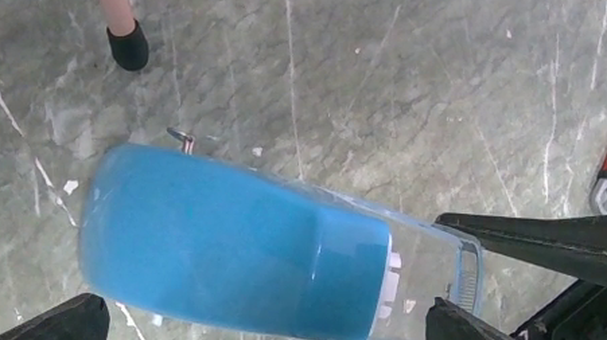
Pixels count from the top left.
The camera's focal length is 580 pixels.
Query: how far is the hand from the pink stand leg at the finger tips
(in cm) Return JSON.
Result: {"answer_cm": 20.7}
